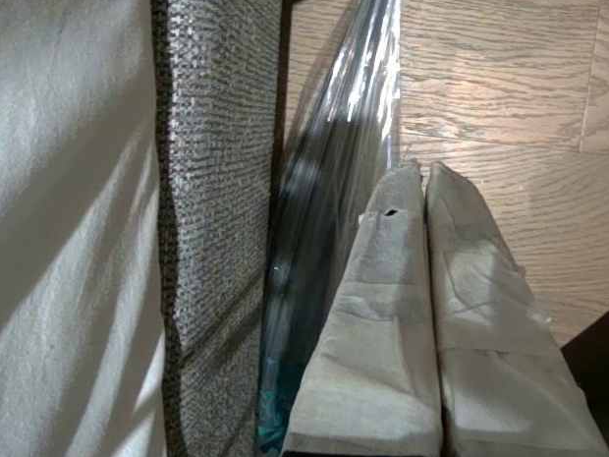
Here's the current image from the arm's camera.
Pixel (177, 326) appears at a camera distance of 286 mm.
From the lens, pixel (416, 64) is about 547 mm away.
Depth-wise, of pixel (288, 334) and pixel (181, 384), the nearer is pixel (181, 384).
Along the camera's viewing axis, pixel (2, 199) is 150 mm out.
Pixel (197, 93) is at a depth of 276 mm.
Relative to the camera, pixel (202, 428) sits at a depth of 329 mm.
